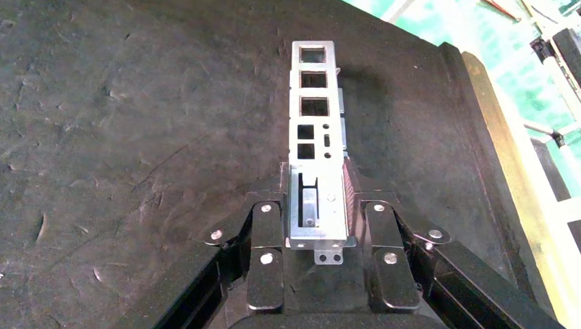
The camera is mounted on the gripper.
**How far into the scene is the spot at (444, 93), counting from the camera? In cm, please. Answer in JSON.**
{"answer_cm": 27.9}

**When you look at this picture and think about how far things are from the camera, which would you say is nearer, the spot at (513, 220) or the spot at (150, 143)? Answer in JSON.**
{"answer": "spot at (150, 143)"}

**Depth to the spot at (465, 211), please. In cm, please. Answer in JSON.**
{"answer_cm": 23.4}

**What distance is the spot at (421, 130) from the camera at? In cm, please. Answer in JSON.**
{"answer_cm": 24.5}

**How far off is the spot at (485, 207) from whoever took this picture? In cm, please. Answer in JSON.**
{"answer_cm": 24.7}

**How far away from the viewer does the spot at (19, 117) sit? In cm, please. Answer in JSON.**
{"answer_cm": 12.9}

